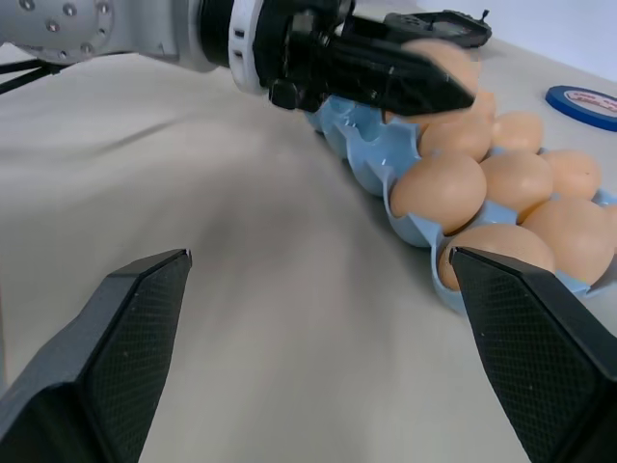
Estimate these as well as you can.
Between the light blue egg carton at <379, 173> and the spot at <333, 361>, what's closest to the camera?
The spot at <333, 361>
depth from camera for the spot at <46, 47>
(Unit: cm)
18.4cm
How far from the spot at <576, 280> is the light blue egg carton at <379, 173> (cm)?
10.9cm
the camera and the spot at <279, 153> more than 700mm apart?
Nope
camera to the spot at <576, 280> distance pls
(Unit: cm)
17.7cm
